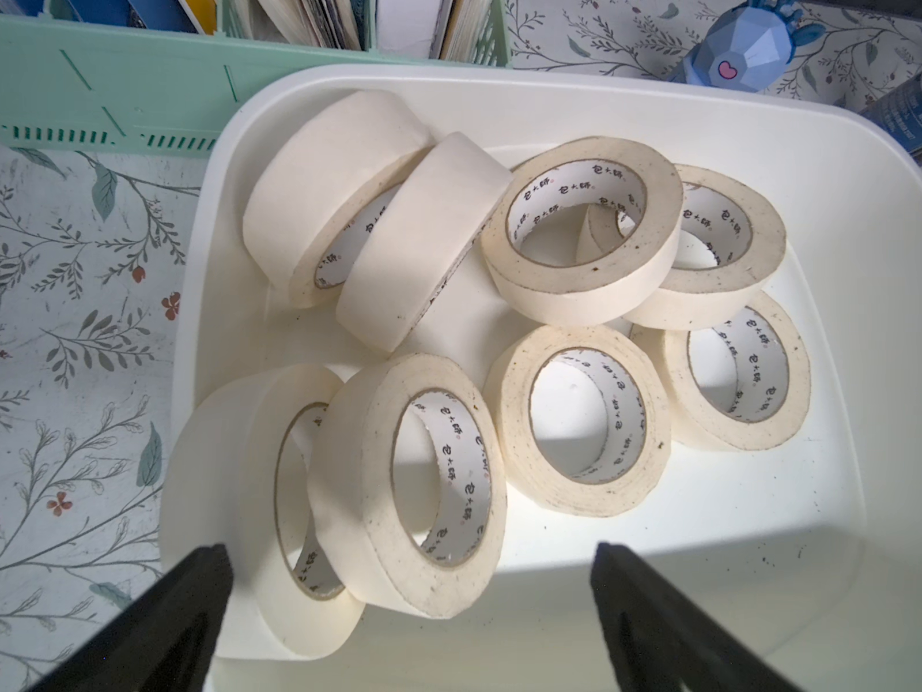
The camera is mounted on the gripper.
From the end effector fingertips to the storage box at (751,538) it is 32.1 centimetres.
